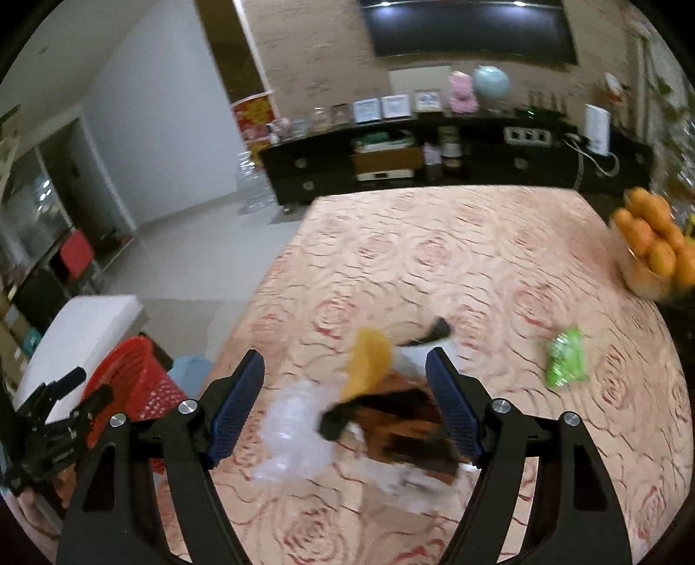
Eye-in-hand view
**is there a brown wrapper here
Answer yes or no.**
Yes

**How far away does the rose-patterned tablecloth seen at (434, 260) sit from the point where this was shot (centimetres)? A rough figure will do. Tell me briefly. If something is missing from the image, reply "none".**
It's roughly 37cm from the lens.

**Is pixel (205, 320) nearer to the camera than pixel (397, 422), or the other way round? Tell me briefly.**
That's pixel (397, 422).

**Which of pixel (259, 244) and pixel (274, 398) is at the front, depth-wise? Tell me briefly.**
The closer one is pixel (274, 398).

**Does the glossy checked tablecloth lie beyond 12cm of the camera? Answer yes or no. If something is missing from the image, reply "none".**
none

